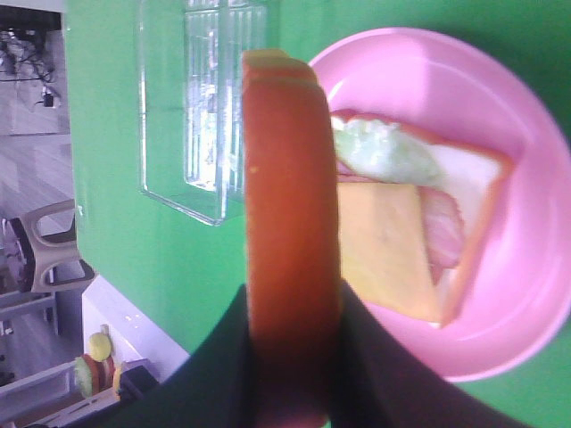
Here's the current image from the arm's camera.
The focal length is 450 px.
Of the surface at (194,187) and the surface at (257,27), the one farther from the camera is the surface at (194,187).
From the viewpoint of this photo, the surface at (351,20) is 0.303 metres away.
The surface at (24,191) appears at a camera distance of 3.169 metres.
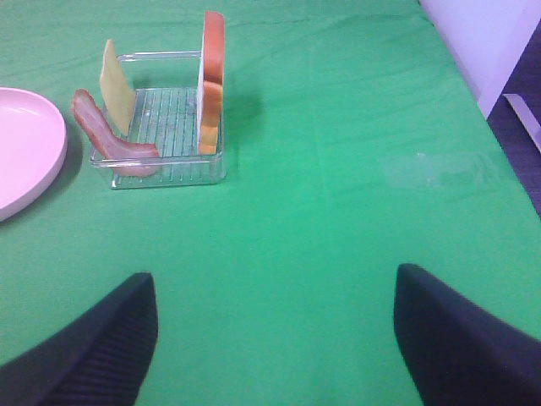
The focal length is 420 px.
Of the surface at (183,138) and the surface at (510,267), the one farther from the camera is the surface at (183,138).
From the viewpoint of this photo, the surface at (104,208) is 0.442 metres away.
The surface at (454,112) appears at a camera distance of 0.549 metres.
